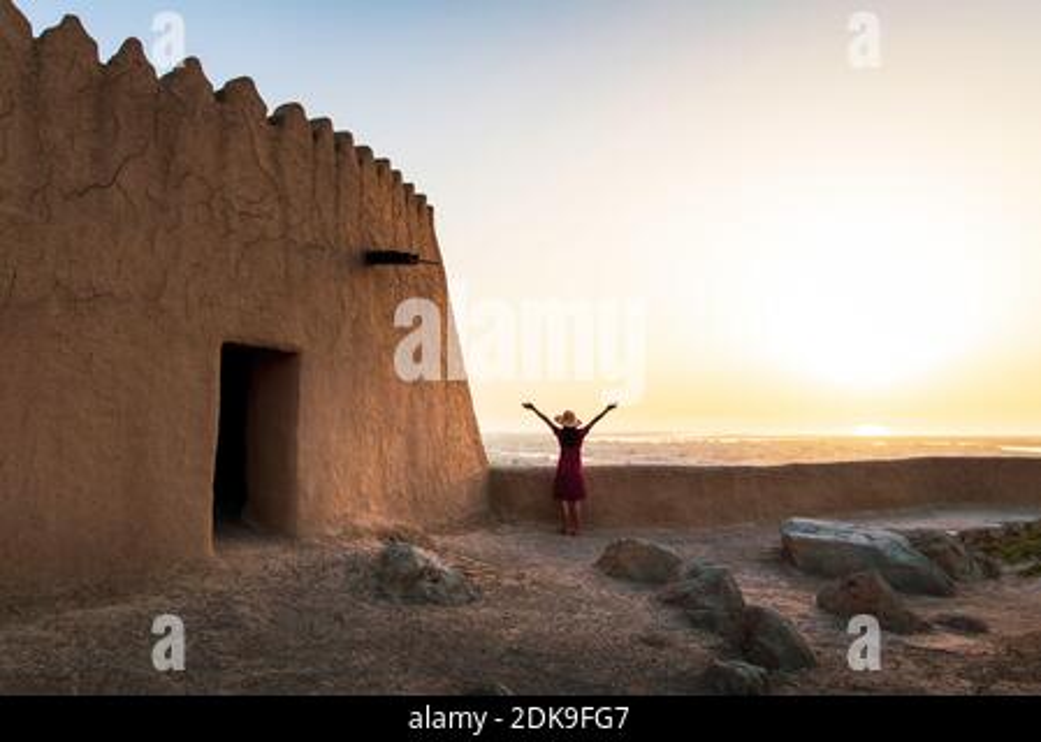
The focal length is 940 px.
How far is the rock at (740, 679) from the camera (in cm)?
518.8
